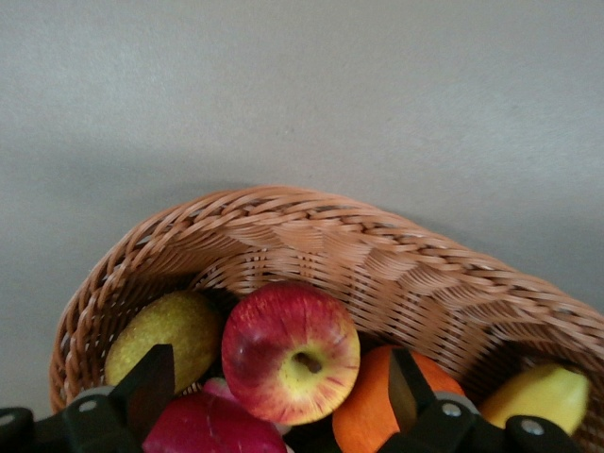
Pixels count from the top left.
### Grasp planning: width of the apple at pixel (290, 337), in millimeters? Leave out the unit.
66

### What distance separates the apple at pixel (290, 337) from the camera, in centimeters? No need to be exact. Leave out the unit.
17

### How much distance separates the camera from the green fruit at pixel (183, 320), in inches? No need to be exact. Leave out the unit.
7

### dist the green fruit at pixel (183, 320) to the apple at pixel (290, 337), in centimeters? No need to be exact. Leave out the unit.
6

